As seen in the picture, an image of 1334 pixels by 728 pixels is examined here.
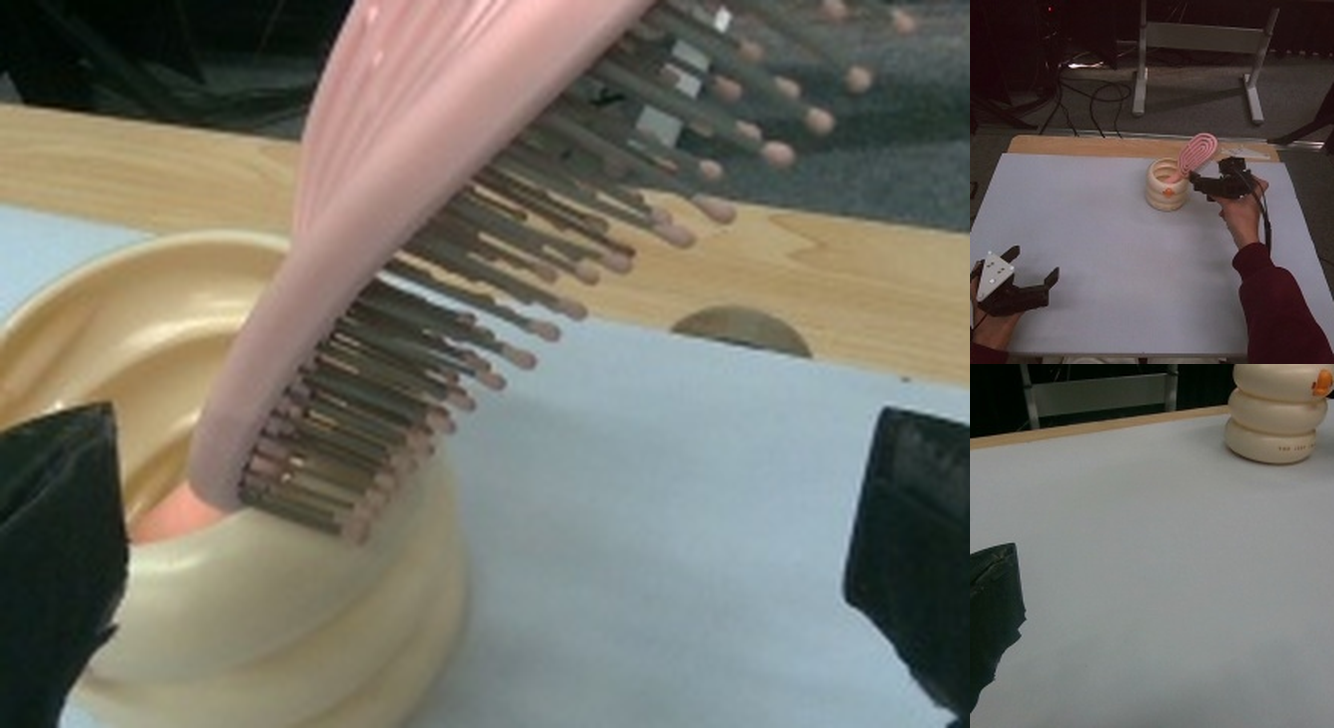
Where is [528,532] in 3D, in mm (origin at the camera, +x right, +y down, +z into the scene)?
(12, 48, 249)

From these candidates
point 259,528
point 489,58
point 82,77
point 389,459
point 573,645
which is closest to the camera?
point 489,58

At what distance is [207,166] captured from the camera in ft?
1.35

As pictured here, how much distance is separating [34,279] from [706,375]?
259mm

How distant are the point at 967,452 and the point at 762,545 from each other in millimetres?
168

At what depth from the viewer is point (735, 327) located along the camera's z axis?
32.8 centimetres

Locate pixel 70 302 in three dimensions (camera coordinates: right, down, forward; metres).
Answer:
(-0.091, -0.013, 0.185)

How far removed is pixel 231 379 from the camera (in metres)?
0.10

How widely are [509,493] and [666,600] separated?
0.05 metres

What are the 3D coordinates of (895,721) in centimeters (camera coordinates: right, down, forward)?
(9.5, 8.4, 21.0)

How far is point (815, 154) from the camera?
4.517 feet

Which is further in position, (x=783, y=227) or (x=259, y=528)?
(x=783, y=227)

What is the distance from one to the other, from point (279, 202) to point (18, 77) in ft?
4.05

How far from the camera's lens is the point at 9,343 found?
0.17 m

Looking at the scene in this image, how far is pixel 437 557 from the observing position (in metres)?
0.18

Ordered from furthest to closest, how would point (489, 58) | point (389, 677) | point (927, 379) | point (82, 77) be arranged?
point (82, 77)
point (927, 379)
point (389, 677)
point (489, 58)

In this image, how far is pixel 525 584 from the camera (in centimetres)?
23.8

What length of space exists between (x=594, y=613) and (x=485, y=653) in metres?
0.03

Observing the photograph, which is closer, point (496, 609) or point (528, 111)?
point (528, 111)

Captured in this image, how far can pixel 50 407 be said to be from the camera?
19.0 centimetres

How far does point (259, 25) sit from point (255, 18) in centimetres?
1.4

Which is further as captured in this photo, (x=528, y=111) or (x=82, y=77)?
(x=82, y=77)

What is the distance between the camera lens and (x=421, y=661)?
19.7 centimetres
